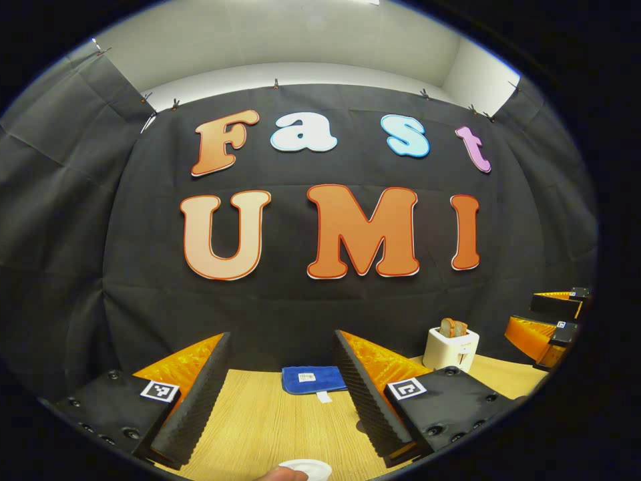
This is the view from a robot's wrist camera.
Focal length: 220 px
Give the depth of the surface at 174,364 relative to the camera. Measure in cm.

7.5 centimetres

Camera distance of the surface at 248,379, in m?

0.543 metres

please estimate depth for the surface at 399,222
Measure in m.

0.638 metres

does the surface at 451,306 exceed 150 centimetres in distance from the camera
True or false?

false

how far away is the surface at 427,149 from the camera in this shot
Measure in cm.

73.4 centimetres

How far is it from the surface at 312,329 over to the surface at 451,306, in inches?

19.5 inches

